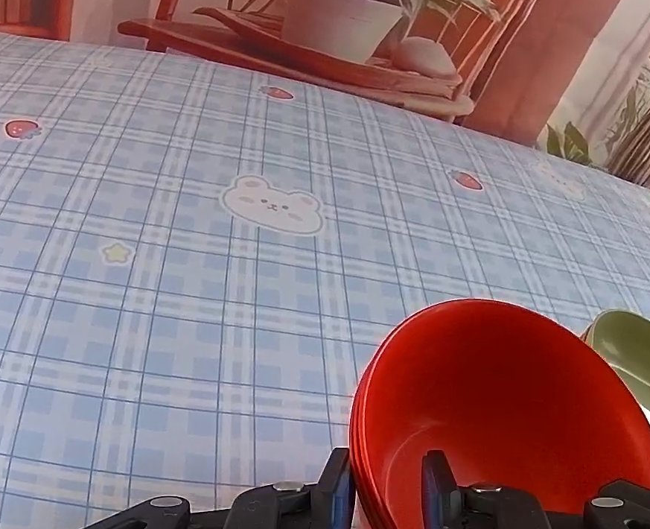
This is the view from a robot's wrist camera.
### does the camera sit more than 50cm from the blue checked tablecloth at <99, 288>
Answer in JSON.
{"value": false}

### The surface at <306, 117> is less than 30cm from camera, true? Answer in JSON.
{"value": false}

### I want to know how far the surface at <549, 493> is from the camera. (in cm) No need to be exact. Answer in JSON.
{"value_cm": 18}

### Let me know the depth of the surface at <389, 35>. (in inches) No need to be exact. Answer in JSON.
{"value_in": 24}

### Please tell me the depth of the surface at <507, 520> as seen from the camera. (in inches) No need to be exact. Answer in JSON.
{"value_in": 3}

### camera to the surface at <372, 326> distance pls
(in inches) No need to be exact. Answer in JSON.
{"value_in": 11}

